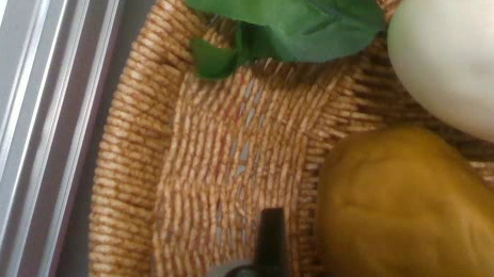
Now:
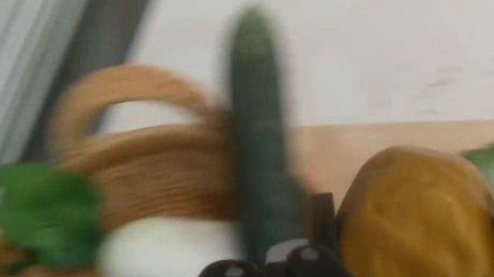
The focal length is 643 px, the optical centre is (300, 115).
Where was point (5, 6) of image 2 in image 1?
out of view
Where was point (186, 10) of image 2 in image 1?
out of view
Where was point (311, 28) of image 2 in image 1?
out of view
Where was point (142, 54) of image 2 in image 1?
out of view
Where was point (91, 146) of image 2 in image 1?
out of view
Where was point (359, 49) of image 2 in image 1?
out of view
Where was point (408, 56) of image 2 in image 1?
out of view
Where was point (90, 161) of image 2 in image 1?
out of view
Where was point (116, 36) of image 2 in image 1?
out of view
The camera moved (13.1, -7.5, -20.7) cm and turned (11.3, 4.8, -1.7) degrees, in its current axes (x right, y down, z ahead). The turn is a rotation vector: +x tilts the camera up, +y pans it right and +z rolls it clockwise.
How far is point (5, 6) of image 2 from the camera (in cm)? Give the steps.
Same point in image 1: out of view, so can't triangulate
Estimated depth ≈ 65.0 cm
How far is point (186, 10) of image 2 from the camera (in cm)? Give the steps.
Same point in image 1: out of view, so can't triangulate
Estimated depth ≈ 60.3 cm
